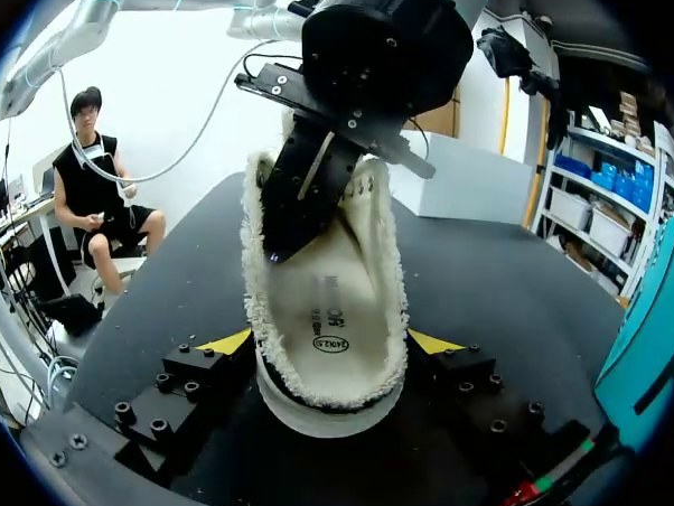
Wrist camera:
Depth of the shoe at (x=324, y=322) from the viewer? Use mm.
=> 120
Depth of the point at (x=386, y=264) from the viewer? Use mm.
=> 115
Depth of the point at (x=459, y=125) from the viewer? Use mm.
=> 1380
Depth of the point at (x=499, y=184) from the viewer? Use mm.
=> 368
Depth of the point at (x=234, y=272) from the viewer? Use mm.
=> 196
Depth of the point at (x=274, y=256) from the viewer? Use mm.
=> 143
